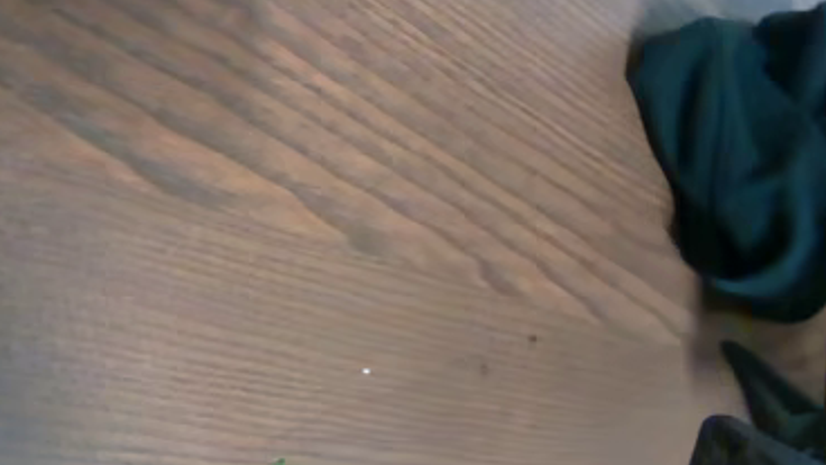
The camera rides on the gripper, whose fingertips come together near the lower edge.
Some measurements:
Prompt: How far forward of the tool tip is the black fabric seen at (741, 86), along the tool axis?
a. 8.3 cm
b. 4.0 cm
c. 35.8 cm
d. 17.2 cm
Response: c. 35.8 cm

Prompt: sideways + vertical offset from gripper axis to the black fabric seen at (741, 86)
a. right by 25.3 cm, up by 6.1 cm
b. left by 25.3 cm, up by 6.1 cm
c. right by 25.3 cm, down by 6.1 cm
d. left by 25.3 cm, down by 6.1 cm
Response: c. right by 25.3 cm, down by 6.1 cm

